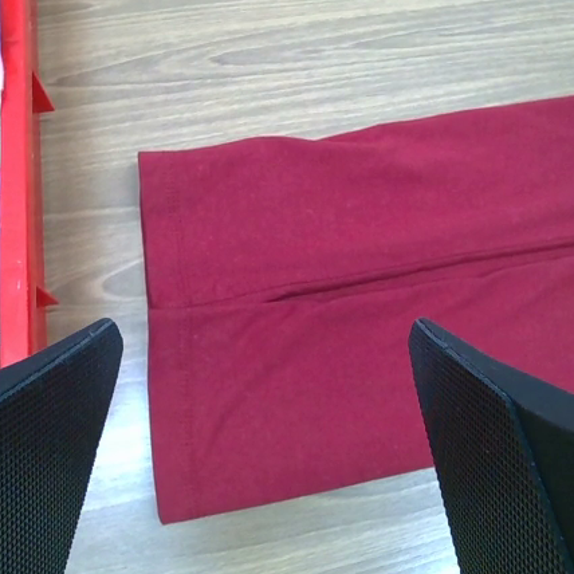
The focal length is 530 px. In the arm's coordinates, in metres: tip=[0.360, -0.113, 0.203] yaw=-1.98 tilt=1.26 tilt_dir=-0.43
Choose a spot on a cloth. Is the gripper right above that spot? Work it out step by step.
Cloth: at (538, 227)
Spot straight below the gripper: (254, 410)
Offset right in the picture ≈ 0.198 m
Offset up in the picture ≈ 0.127 m
Picture right, in the arm's axes = (cos(yaw), sin(yaw)) = (cos(-1.98), sin(-1.98)) = (-0.398, -0.917)
Picture up, in the arm's axes = (-sin(yaw), cos(yaw)) = (0.917, -0.398)
Move = offset right · picture right + offset up · picture up = 0.198 · (-0.398, -0.917) + 0.127 · (0.917, -0.398) = (0.038, -0.232) m
New position = tip + move = (0.360, -0.113) + (0.038, -0.232) = (0.398, -0.345) m
Distance to move = √(0.038² + (-0.232)²) = 0.235 m
Lined up (within 0.02 m)? 0.235 ≥ 0.02, so no
